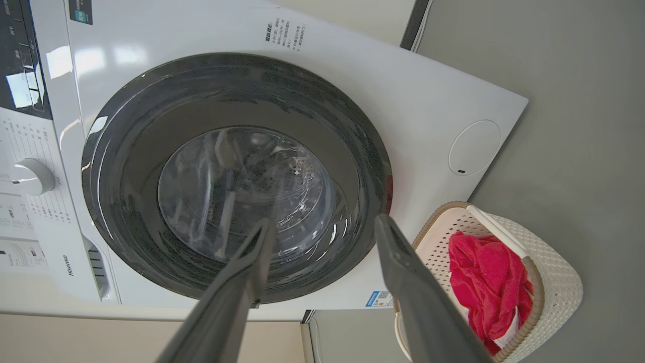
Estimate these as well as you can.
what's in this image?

A gripper's two fingers in front of a white front-load washing machine, with a light-colored basket holding red fabric beside it, all seen turned sideways.

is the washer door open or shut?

The washer door is shut.

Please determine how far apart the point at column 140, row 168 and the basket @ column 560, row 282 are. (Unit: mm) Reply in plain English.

Straight-line distance, the point at column 140, row 168 to the basket @ column 560, row 282: 613 mm.

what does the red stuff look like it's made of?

It looks like soft fabric.

